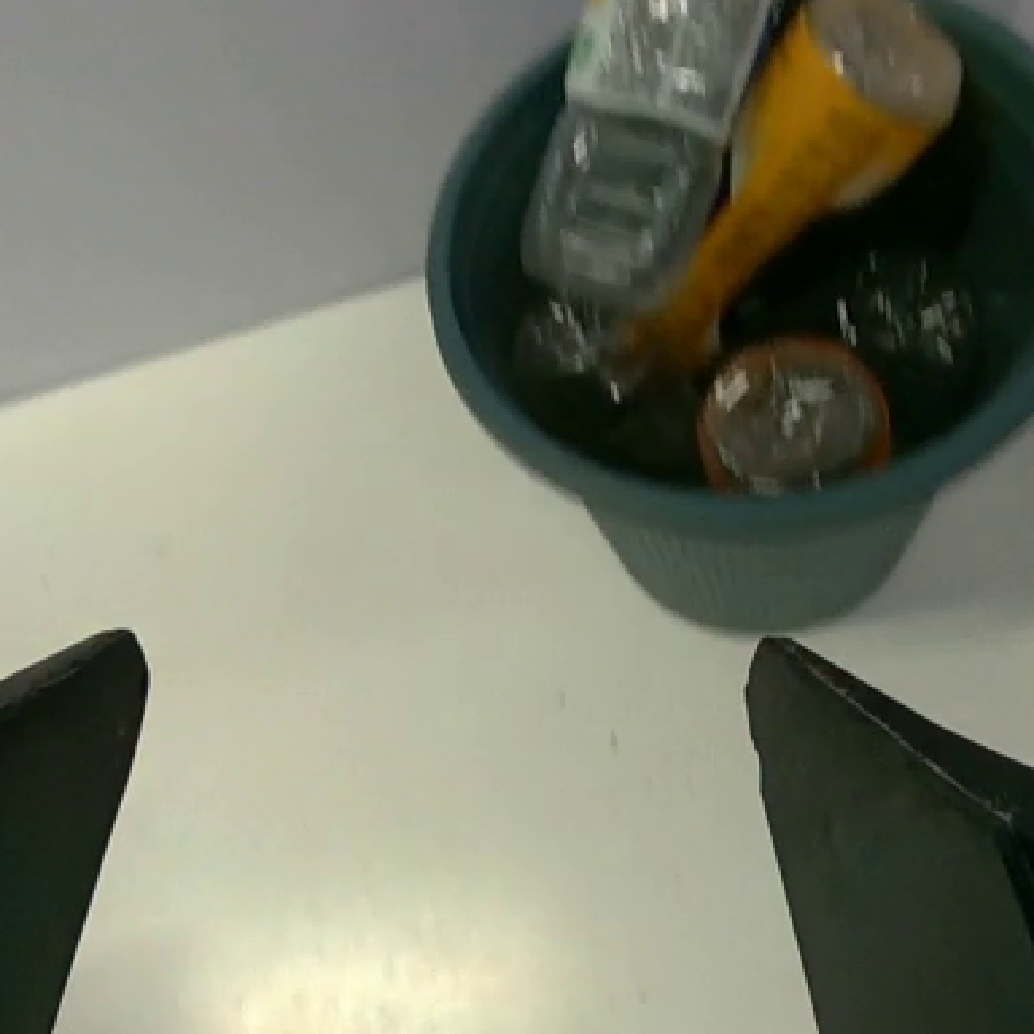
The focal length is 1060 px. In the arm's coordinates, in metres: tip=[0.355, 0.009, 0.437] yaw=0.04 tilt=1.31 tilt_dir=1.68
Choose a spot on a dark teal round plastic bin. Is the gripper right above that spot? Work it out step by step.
Dark teal round plastic bin: at (1024, 200)
Spot straight below the gripper: (701, 908)
Offset right in the picture ≈ 0.151 m
Offset up in the picture ≈ 0.217 m
Picture right, in the arm's axes = (cos(yaw), sin(yaw)) = (cos(0.04), sin(0.04)) = (0.999, 0.040)
Picture up, in the arm's axes = (-sin(yaw), cos(yaw)) = (-0.040, 0.999)
Move = offset right × picture right + offset up × picture up = 0.151 × (0.999, 0.040) + 0.217 × (-0.040, 0.999) = (0.142, 0.223) m
New position = tip + move = (0.355, 0.009) + (0.142, 0.223) = (0.497, 0.232) m
Distance to move = √(0.142² + 0.223²) = 0.264 m
Lined up (within 0.02 m)? 0.264 ≥ 0.02, so no
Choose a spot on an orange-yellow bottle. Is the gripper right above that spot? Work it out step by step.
Orange-yellow bottle: at (854, 92)
Spot straight below the gripper: (701, 908)
Offset right in the picture ≈ 0.093 m
Offset up in the picture ≈ 0.234 m
Picture right, in the arm's axes = (cos(yaw), sin(yaw)) = (cos(0.04), sin(0.04)) = (0.999, 0.040)
Picture up, in the arm's axes = (-sin(yaw), cos(yaw)) = (-0.040, 0.999)
Move = offset right × picture right + offset up × picture up = 0.093 × (0.999, 0.040) + 0.234 × (-0.040, 0.999) = (0.084, 0.237) m
New position = tip + move = (0.355, 0.009) + (0.084, 0.237) = (0.439, 0.246) m
Distance to move = √(0.084² + 0.237²) = 0.251 m
Lined up (within 0.02 m)? 0.251 ≥ 0.02, so no
